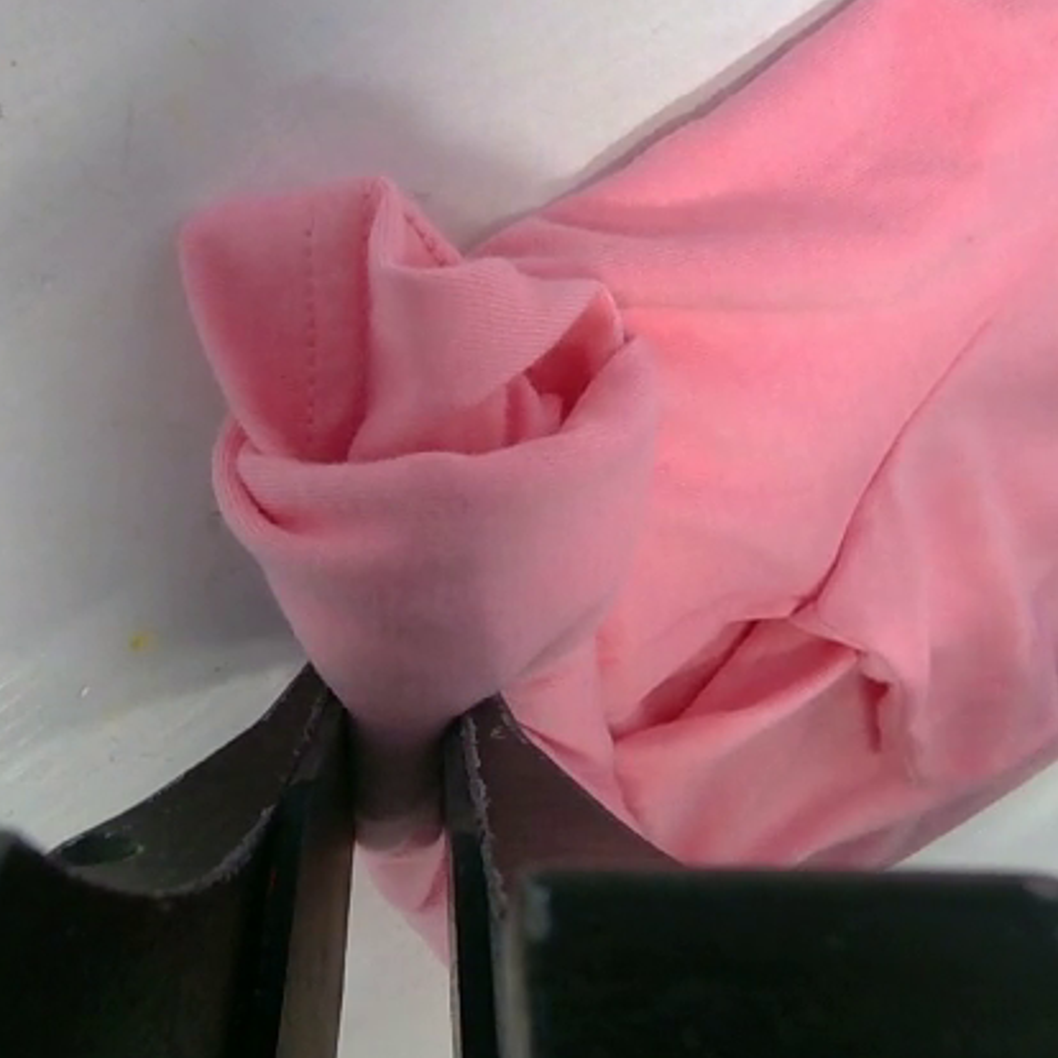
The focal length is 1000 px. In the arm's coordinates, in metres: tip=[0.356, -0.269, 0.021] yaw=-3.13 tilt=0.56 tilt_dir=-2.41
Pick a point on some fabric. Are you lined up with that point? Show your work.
Fabric: pixel (821, 466)
Where the gripper would land: (382, 636)
Gap right in the picture ≈ 0.080 m
Gap up in the picture ≈ 0.017 m
Picture right, in the arm's axes = (cos(yaw), sin(yaw)) = (cos(-3.13), sin(-3.13)) = (-1.000, -0.012)
Picture up, in the arm's axes = (-sin(yaw), cos(yaw)) = (0.012, -1.000)
Move = gap right × picture right + gap up × picture up = 0.080 × (-1.000, -0.012) + 0.017 × (0.012, -1.000) = (-0.080, -0.018) m
Goal = tip + move = (0.356, -0.269) + (-0.080, -0.018) = (0.276, -0.287) m
Length of the move = √((-0.080)² + (-0.018)²) = 0.082 m
Lined up (within 0.02 m)? 0.082 ≥ 0.02, so no
